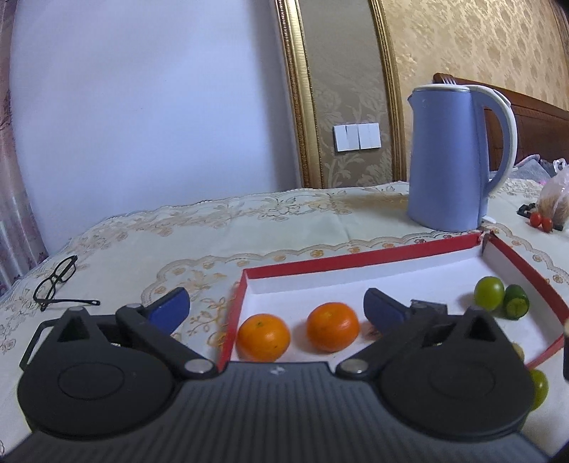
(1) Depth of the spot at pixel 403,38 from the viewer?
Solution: The spot at pixel 403,38 sits about 78.6 centimeters away.
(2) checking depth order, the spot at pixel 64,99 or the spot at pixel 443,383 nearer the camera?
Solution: The spot at pixel 443,383 sits closer.
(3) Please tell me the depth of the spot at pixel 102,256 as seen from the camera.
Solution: Somewhere near 45.8 centimeters.
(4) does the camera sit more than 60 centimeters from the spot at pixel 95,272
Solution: no
